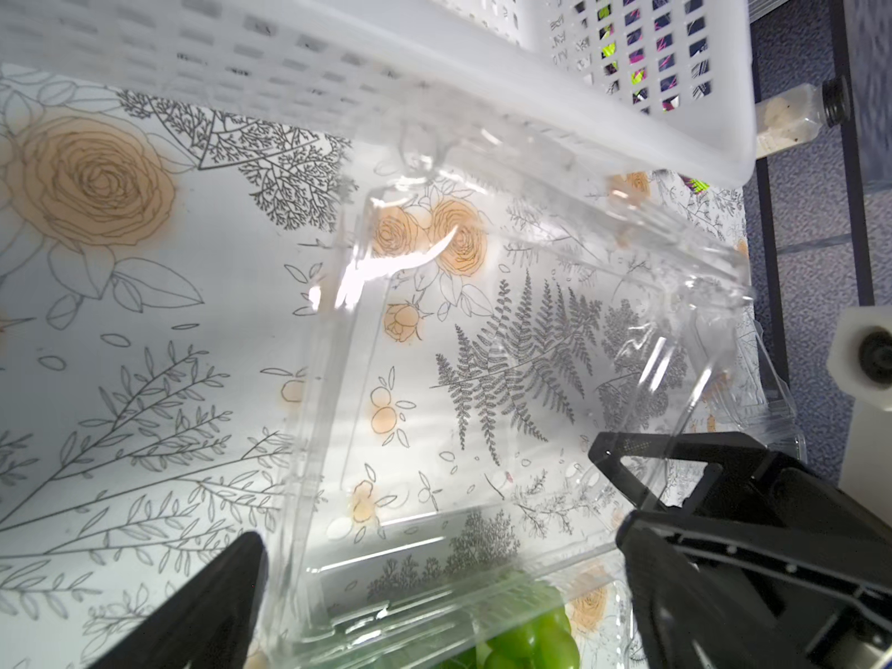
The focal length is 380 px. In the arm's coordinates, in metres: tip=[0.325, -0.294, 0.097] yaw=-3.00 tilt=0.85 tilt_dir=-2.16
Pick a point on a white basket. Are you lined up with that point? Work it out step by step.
White basket: pixel (481, 82)
Going straight down, the gripper lands at: (329, 482)
Error right in the image ≈ -0.012 m (measured parallel to the ground, though from here the point appears right of the landing spot)
Error up in the image ≈ 0.096 m
Image right, in the arm's axes = (cos(yaw), sin(yaw)) = (cos(-3.00), sin(-3.00)) = (-0.990, -0.141)
Image up, in the arm's axes = (-sin(yaw), cos(yaw)) = (0.141, -0.990)
Move = error right × image right + error up × image up = -0.012 × (-0.990, -0.141) + 0.096 × (0.141, -0.990) = (0.025, -0.093) m
Target = tip + move = (0.325, -0.294) + (0.025, -0.093) = (0.350, -0.387) m
Length of the move = √(0.025² + (-0.093)²) = 0.096 m
Lined up (within 0.02 m)? 0.096 ≥ 0.02, so no
